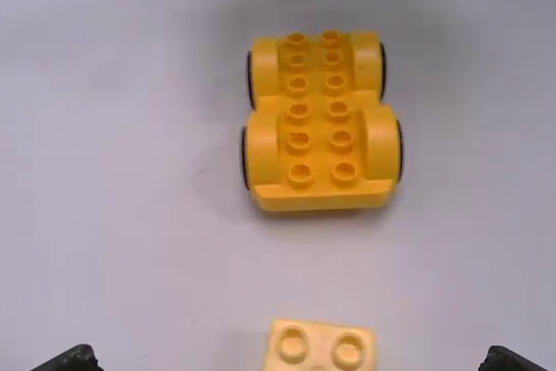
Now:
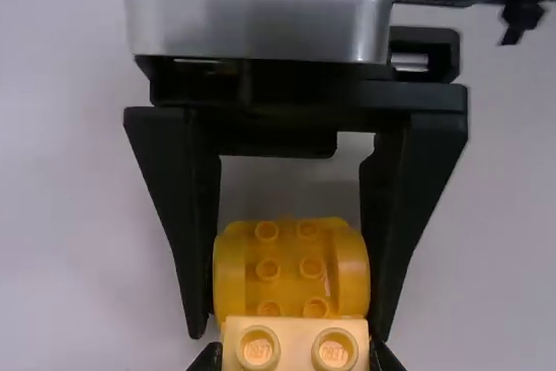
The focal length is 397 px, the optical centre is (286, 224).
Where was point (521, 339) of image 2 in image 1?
[429, 139]
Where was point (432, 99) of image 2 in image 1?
moved
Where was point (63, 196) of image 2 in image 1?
[64, 51]
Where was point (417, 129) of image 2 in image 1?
moved
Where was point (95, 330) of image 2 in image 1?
[74, 131]
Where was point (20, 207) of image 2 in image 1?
[32, 58]
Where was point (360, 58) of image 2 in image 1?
out of view
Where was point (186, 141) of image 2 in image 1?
out of view
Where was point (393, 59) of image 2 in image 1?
out of view
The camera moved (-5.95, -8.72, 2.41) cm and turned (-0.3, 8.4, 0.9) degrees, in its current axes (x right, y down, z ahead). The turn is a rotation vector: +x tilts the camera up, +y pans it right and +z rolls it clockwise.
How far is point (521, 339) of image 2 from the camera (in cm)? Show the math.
Match in image 1: (429, 139)
Lens distortion: small
With the camera's turn undone = (429, 139) rotated by (0.3, -8.4, -0.9) degrees = (365, 139)
Shift in y = 139 - 339 = -200 px
Pixels from centre = 139 - 224 = -85 px
Depth = (focal length * move down - pixels from centre * move ahead) / shift = (397 * (-8.72) - (-85) * 2.41) / (-200) = (-3461.84 - (-204.85)) / (-200) = -3256.99 / (-200) = 16.3 cm
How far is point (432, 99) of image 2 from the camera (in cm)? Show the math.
Match in image 1: it moved, so can't triangulate
Depth by eye: about 11.5 cm
